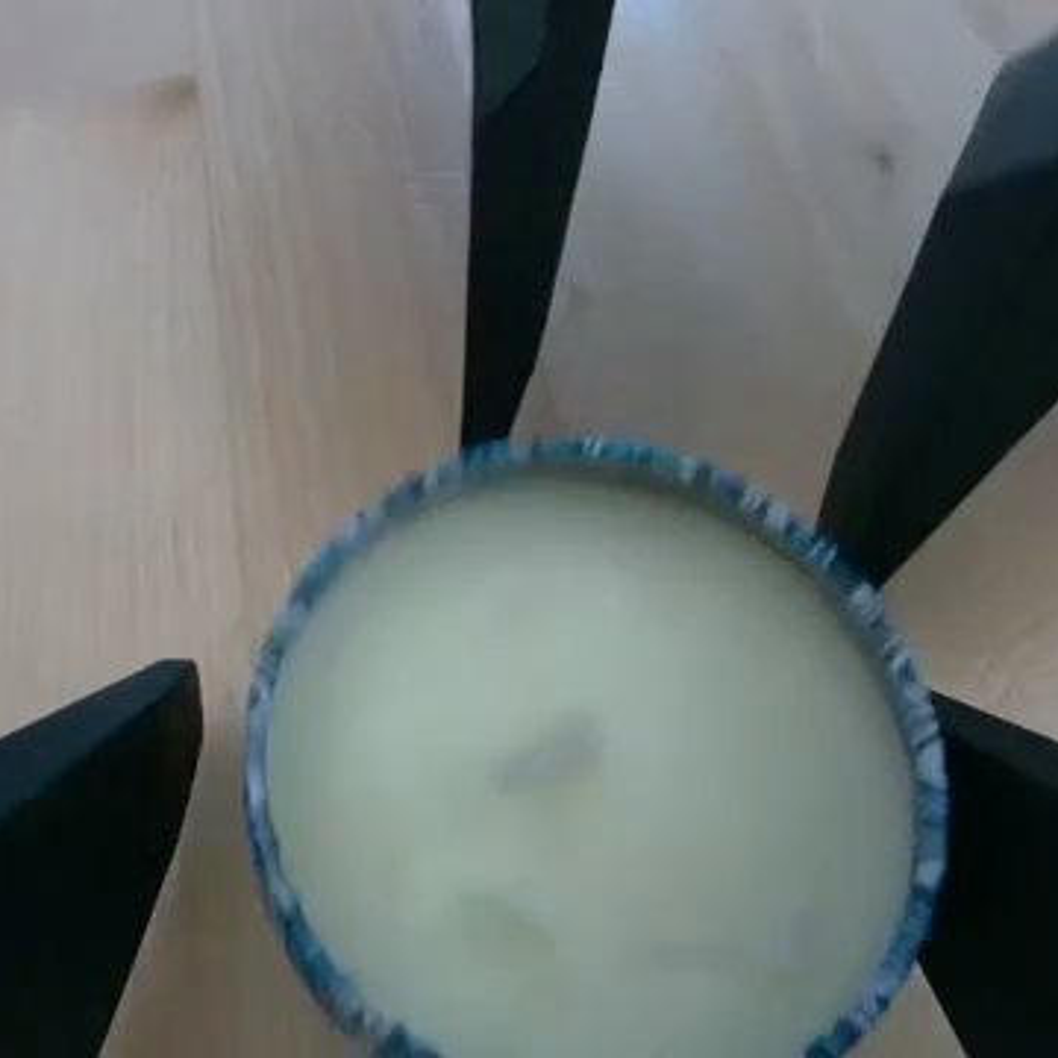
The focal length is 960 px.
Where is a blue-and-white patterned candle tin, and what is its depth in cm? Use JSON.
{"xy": [542, 671], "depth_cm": 8.3}
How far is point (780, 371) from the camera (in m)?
0.14
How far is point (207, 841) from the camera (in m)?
0.11
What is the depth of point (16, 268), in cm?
15.2
